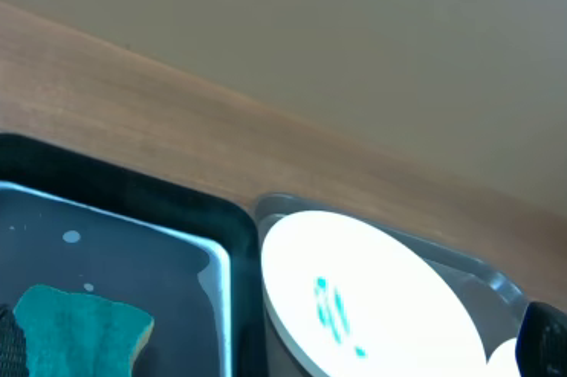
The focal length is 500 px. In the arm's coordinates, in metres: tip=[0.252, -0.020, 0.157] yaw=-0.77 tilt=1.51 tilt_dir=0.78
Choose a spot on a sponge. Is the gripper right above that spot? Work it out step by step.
Sponge: at (80, 353)
Going straight down, the gripper lands: below the image
Error right in the image ≈ -0.030 m
Error up in the image ≈ 0.084 m
Image right, in the arm's axes = (cos(yaw), sin(yaw)) = (cos(-0.77), sin(-0.77)) = (0.718, -0.696)
Image up, in the arm's axes = (-sin(yaw), cos(yaw)) = (0.696, 0.718)
Move = error right × image right + error up × image up = -0.030 × (0.718, -0.696) + 0.084 × (0.696, 0.718) = (0.037, 0.081) m
New position = tip + move = (0.252, -0.020) + (0.037, 0.081) = (0.289, 0.061) m
Length of the move = √(0.037² + 0.081²) = 0.089 m
Lined up (within 0.02 m)? 0.089 ≥ 0.02, so no
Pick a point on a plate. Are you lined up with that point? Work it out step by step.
Plate: at (370, 315)
Going straight down, the gripper lands: below the image
Error right in the image ≈ 0.161 m
Error up in the image ≈ 0.202 m
Image right, in the arm's axes = (cos(yaw), sin(yaw)) = (cos(-0.77), sin(-0.77)) = (0.718, -0.696)
Image up, in the arm's axes = (-sin(yaw), cos(yaw)) = (0.696, 0.718)
Move = error right × image right + error up × image up = 0.161 × (0.718, -0.696) + 0.202 × (0.696, 0.718) = (0.256, 0.033) m
New position = tip + move = (0.252, -0.020) + (0.256, 0.033) = (0.508, 0.013) m
Length of the move = √(0.256² + 0.033²) = 0.258 m
Lined up (within 0.02 m)? 0.258 ≥ 0.02, so no
